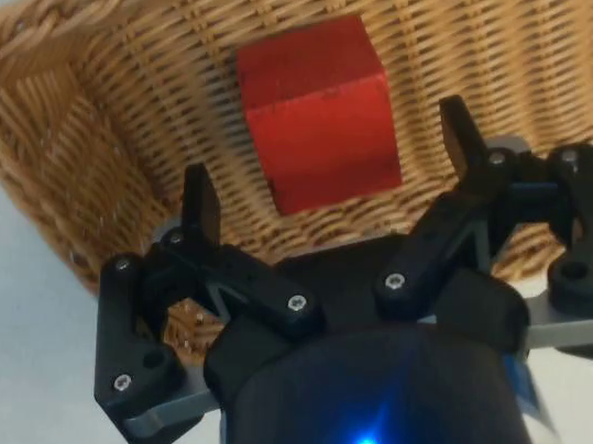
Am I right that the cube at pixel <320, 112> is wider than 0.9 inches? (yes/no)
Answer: yes
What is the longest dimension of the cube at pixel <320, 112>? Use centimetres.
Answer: 7.0
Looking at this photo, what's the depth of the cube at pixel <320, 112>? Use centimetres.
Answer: 22.5
